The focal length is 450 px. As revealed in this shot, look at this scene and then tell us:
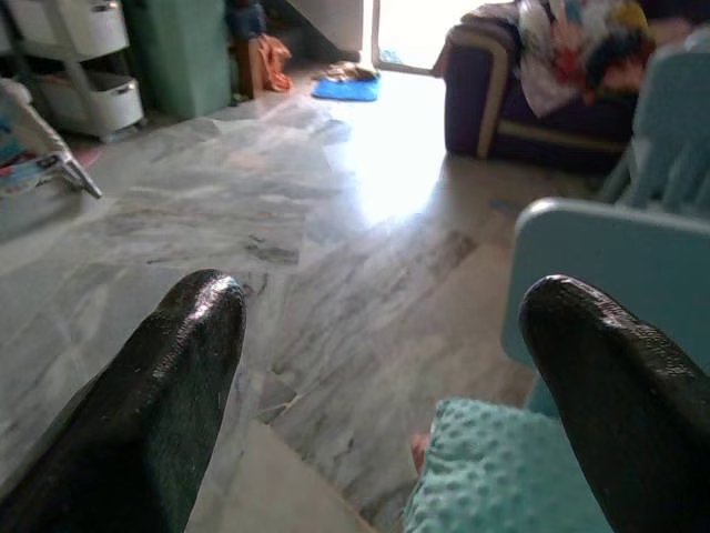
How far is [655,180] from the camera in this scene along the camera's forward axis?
1.116 metres

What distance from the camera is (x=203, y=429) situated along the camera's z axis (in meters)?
0.080

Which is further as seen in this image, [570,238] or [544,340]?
[570,238]

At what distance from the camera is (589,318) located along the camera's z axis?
8.2cm

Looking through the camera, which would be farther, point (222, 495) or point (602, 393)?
point (222, 495)

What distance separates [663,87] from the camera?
0.979m

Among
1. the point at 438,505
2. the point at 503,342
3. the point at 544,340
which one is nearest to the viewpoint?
the point at 544,340

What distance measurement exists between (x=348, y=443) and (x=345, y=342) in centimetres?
28.0

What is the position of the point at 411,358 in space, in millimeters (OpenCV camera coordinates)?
(127, 237, 1144)

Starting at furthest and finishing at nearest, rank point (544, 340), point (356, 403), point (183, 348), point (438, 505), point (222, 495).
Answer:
1. point (356, 403)
2. point (222, 495)
3. point (438, 505)
4. point (544, 340)
5. point (183, 348)

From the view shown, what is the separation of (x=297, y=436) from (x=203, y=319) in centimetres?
96.2

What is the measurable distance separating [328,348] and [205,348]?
110.0 cm

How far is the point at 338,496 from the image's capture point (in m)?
0.876

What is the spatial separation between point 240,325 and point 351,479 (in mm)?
904

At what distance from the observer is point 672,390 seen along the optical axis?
63 millimetres

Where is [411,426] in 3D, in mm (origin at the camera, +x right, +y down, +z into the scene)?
(111, 358, 995)

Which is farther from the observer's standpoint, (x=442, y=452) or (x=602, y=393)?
(x=442, y=452)

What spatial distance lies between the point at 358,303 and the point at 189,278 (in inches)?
47.10

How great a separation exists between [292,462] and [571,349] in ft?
3.090

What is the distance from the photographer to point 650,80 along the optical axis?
97.8 cm

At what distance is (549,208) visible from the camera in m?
0.444

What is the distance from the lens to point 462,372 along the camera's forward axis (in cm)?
111.5

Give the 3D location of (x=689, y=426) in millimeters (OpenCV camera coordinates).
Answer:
(45, 22, 62)
